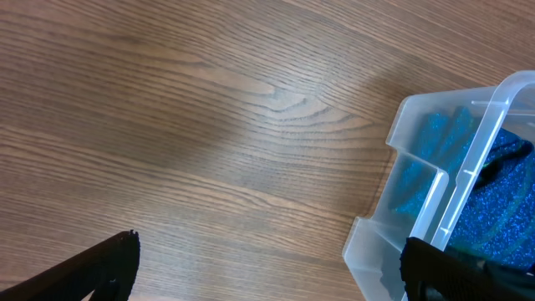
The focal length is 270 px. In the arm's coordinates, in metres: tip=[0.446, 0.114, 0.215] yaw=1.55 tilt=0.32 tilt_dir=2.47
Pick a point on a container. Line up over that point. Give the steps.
Container: at (500, 104)
Going straight down, the gripper lands at: (230, 142)
Error right in the picture ≈ 0.193 m
Error up in the picture ≈ 0.048 m
Picture right, in the arm's axes = (cos(yaw), sin(yaw)) = (cos(1.55), sin(1.55)) = (0.021, 1.000)
Picture up, in the arm's axes = (-sin(yaw), cos(yaw)) = (-1.000, 0.021)
Move = error right × picture right + error up × picture up = 0.193 × (0.021, 1.000) + 0.048 × (-1.000, 0.021) = (-0.044, 0.194) m
New position = tip + move = (0.446, 0.114) + (-0.044, 0.194) = (0.402, 0.308) m
Length of the move = √((-0.044)² + 0.194²) = 0.199 m
Lined up before moving (within 0.02 m)? 0.199 ≥ 0.02, so no
